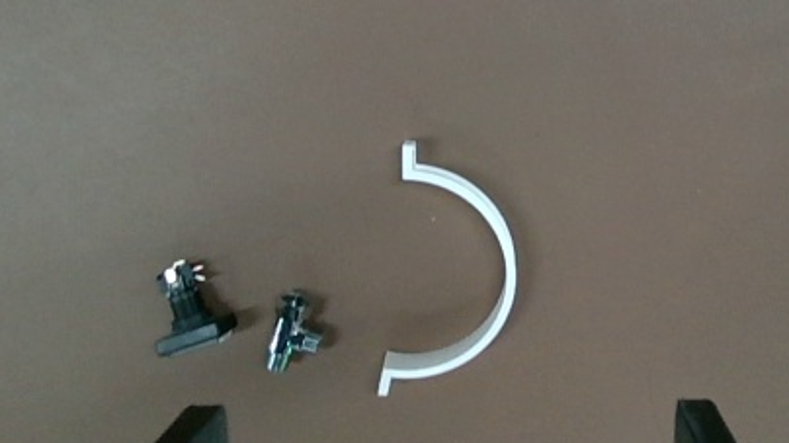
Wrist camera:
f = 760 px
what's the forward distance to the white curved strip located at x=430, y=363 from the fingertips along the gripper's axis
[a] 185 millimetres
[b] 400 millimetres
[b]
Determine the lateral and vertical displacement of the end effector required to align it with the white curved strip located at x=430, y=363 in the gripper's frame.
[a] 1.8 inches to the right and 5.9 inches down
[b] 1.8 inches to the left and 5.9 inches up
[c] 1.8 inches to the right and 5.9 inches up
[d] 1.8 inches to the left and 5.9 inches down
[d]
